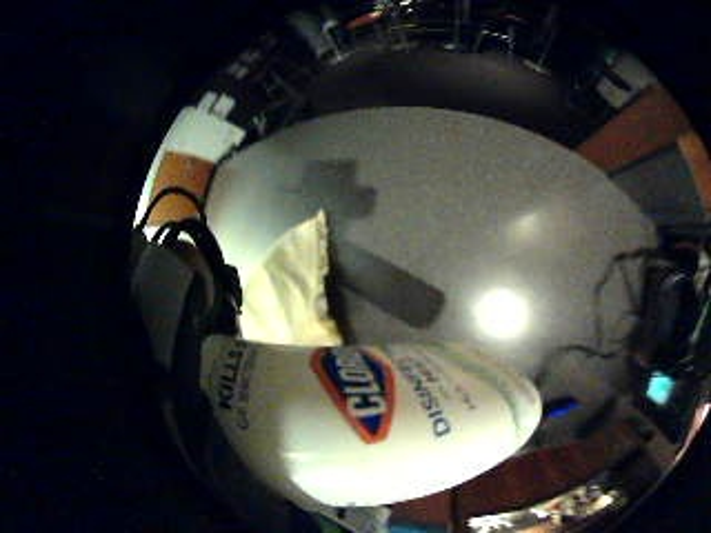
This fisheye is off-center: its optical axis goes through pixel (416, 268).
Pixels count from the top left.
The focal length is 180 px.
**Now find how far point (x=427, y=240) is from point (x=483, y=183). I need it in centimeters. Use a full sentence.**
The direct distance between point (x=483, y=183) and point (x=427, y=240) works out to 11.3 cm.

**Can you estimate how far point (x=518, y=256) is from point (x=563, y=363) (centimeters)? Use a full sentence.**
The segment joining point (x=563, y=363) and point (x=518, y=256) has a length of 19.8 cm.

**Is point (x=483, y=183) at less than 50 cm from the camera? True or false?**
True.

